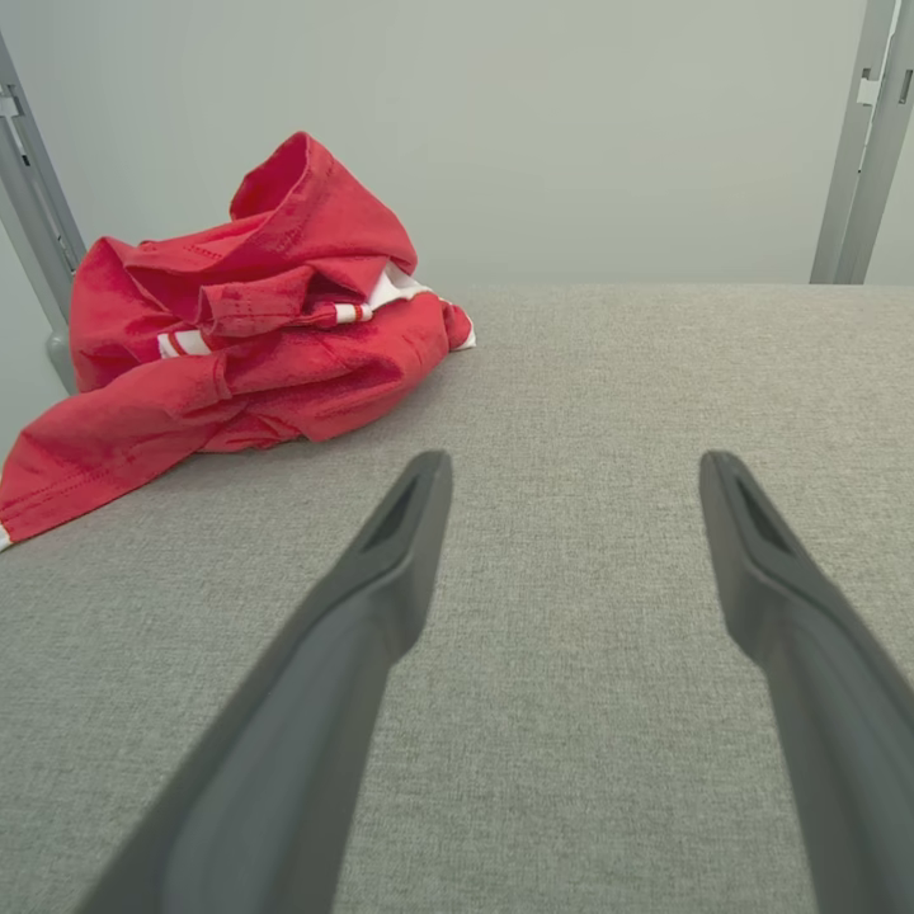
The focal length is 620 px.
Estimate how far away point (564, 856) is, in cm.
18.5
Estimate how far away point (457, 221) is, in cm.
78.8
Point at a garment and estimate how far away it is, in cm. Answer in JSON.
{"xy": [244, 343], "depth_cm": 27.7}
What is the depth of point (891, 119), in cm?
71.0
